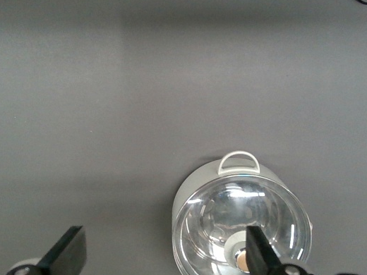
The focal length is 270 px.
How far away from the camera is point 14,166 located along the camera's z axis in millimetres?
581

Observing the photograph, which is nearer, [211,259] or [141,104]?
[211,259]

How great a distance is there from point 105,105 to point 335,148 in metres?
0.50

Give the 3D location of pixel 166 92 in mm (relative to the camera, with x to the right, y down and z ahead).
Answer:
(-36, -92, 565)

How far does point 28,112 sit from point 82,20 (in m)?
0.22

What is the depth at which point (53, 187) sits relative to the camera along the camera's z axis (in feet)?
1.93

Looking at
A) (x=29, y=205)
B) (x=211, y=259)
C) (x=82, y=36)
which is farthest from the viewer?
(x=29, y=205)

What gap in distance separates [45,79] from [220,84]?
36.2 centimetres

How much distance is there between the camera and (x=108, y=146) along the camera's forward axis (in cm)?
57.8

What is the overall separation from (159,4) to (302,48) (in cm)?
30.1

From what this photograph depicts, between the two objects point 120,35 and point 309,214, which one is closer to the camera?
point 120,35

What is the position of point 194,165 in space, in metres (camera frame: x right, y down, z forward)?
(0.025, 0.060, 0.587)

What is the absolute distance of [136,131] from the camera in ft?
1.89

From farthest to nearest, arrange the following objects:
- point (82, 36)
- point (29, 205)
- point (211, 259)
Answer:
1. point (29, 205)
2. point (82, 36)
3. point (211, 259)

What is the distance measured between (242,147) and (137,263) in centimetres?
35.6

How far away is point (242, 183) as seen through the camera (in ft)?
1.75

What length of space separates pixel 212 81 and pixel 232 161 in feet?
0.55

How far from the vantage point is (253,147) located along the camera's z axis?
0.58m

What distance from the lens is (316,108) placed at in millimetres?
575

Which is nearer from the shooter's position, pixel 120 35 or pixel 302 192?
pixel 120 35

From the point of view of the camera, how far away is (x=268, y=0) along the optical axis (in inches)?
21.46

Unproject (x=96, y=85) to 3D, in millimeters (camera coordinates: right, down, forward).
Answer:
(-180, -107, 561)

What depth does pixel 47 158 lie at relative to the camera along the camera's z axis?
58.0 cm
